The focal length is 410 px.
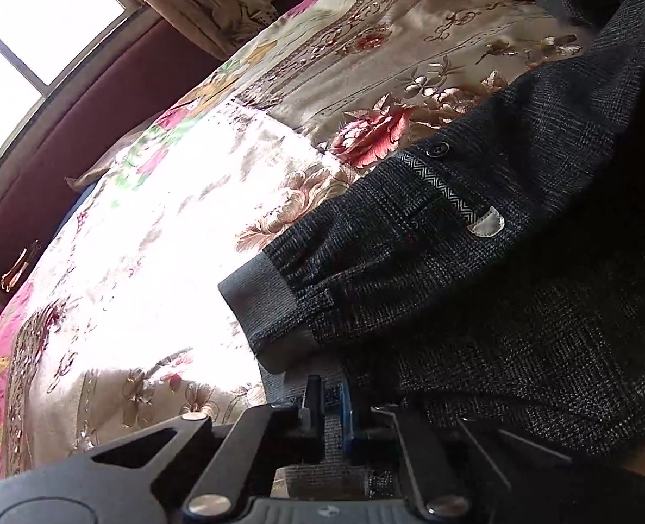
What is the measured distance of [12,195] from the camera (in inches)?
64.95

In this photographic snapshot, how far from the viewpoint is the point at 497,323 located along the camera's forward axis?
173mm

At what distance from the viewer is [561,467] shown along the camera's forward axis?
0.061m

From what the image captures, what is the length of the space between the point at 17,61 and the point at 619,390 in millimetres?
2616

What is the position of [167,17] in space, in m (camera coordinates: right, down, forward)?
(-0.785, -1.261, 1.676)

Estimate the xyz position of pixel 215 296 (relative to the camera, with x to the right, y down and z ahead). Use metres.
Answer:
(-0.093, 0.029, 0.345)

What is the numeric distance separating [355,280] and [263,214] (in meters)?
0.209

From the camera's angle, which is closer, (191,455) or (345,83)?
(191,455)

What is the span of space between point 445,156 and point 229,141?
1.371 feet

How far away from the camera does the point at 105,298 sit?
48.6 centimetres

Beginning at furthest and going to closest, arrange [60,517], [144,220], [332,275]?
[144,220] > [332,275] > [60,517]

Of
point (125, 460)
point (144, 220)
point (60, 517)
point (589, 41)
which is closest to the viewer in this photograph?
point (60, 517)

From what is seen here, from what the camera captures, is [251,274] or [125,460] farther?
[251,274]

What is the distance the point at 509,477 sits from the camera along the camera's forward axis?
6.1 cm

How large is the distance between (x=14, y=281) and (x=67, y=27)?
1.425m

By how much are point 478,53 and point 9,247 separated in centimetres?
225.4

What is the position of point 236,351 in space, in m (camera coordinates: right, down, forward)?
(-0.060, 0.062, 0.273)

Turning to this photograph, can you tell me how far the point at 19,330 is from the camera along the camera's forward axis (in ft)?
2.387

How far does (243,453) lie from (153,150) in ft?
3.034

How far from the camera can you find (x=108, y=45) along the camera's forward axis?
1718mm

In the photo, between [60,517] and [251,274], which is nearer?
[60,517]

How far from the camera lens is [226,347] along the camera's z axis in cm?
28.2

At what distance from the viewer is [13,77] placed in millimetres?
1608
